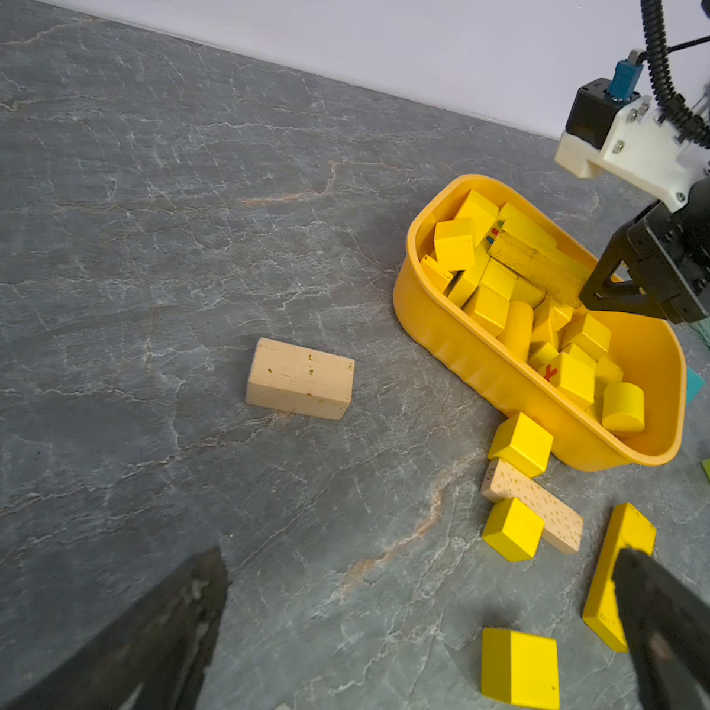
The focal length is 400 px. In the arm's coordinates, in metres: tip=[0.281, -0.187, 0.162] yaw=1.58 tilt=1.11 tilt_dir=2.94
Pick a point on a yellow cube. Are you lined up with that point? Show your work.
Yellow cube: at (518, 665)
Where the gripper would land if it went straight down: (294, 611)
Error right in the picture: about 0.115 m
Error up in the picture: about -0.022 m
Picture right, in the arm's axes = (cos(yaw), sin(yaw)) = (cos(1.58), sin(1.58)) = (-0.009, 1.000)
Picture up, in the arm's axes = (-sin(yaw), cos(yaw)) = (-1.000, -0.009)
Move = error right * picture right + error up * picture up = 0.115 * (-0.009, 1.000) + (-0.022) * (-1.000, -0.009) = (0.021, 0.115) m
Target = tip + move = (0.281, -0.187) + (0.021, 0.115) = (0.302, -0.072) m
Distance to move = sqrt(0.021^2 + 0.115^2) = 0.117 m
Lined up (within 0.02 m)? 0.117 >= 0.02, so no
